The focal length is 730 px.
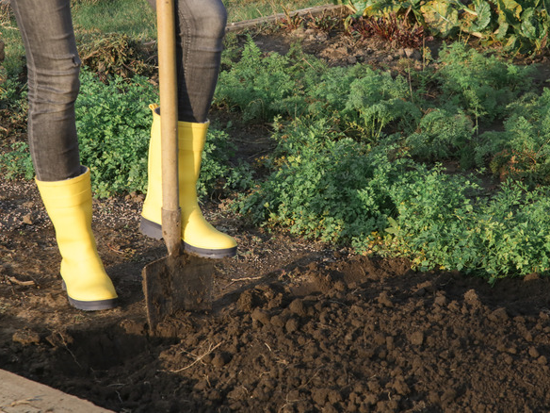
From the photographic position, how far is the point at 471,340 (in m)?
2.69

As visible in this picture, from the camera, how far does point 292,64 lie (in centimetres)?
632

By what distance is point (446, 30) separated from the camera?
6.67 meters

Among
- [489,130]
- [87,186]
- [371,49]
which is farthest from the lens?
[371,49]

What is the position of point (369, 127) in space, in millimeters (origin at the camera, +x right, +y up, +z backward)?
(648, 538, -4965)

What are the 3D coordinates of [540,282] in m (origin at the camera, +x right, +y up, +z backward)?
(1.20, -0.34, -3.27)

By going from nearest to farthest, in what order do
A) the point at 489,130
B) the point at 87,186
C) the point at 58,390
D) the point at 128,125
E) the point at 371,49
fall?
the point at 58,390
the point at 87,186
the point at 128,125
the point at 489,130
the point at 371,49

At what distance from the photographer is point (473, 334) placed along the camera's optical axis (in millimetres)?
2710

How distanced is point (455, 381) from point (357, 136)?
276 cm

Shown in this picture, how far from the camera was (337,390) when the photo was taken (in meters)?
2.38

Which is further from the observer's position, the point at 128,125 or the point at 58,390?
the point at 128,125

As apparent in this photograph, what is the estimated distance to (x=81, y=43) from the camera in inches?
245

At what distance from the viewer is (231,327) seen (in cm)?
275

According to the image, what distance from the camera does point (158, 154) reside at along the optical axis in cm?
299

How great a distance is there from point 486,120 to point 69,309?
348 centimetres

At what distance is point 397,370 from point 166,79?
1.31 metres

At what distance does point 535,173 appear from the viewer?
14.5 ft

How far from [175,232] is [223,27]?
807 millimetres

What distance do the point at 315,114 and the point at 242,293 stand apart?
2287mm

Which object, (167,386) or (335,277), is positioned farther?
(335,277)

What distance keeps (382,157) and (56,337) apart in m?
2.01

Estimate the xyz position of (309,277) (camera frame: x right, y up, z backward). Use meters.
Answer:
(0.16, -0.33, -3.34)

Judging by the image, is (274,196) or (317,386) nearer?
(317,386)
